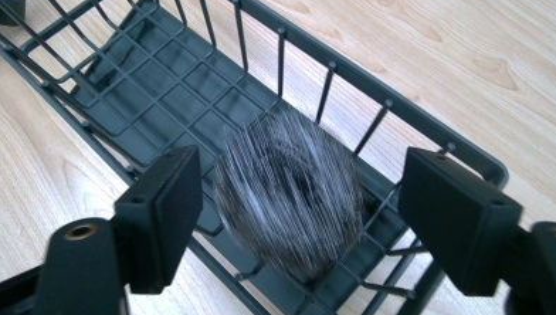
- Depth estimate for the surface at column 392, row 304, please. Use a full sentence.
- Seen from the camera, the surface at column 392, row 304 lies at a depth of 186 millimetres.
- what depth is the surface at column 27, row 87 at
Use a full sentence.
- The image puts the surface at column 27, row 87 at a depth of 240 millimetres.
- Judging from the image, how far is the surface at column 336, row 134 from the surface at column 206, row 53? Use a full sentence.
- distance from the surface at column 336, row 134 to the surface at column 206, row 53 is roughly 114 millimetres
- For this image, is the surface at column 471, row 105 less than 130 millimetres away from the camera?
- no
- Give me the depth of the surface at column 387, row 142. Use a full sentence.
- The scene depth at the surface at column 387, row 142 is 221 millimetres.
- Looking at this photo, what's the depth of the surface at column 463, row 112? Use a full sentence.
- The surface at column 463, row 112 has a depth from the camera of 230 millimetres.
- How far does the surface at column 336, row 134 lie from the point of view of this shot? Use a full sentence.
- The depth of the surface at column 336, row 134 is 222 millimetres.
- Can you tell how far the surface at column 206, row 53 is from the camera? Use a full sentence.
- In camera coordinates, the surface at column 206, row 53 has a depth of 230 millimetres.
